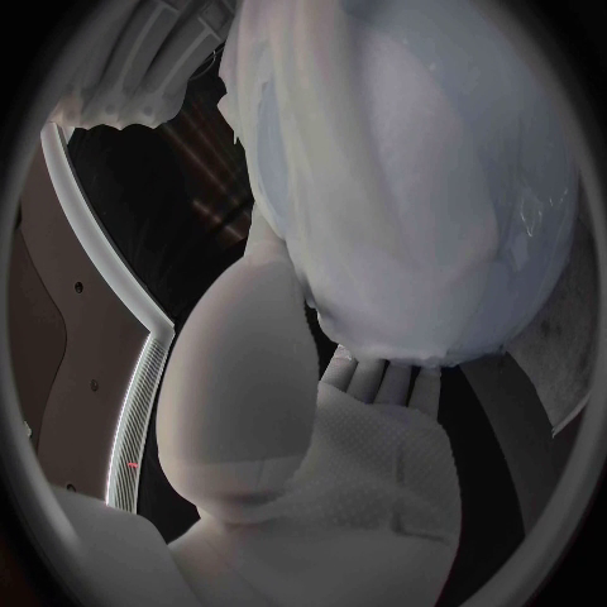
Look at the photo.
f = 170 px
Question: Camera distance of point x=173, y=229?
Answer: 97.6 centimeters

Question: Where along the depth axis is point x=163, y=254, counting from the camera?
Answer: 104.6 centimeters

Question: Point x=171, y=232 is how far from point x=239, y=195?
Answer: 56.9 centimeters

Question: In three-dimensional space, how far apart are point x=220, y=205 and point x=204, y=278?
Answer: 48.9 centimeters

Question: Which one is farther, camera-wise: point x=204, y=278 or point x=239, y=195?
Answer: point x=204, y=278

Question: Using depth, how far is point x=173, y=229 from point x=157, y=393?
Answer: 100.1 centimeters

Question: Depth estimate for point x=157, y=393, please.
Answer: 95.5 centimeters

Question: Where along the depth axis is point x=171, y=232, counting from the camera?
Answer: 97.9 centimeters

